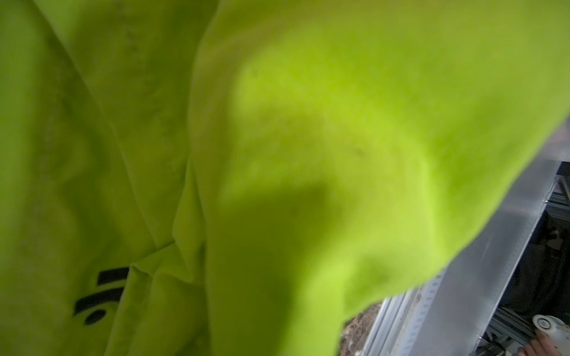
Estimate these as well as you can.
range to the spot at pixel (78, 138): 3.1 in
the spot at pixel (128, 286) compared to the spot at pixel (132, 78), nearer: the spot at pixel (132, 78)
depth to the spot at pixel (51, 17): 2.4 in
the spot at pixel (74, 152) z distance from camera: 3.1 in
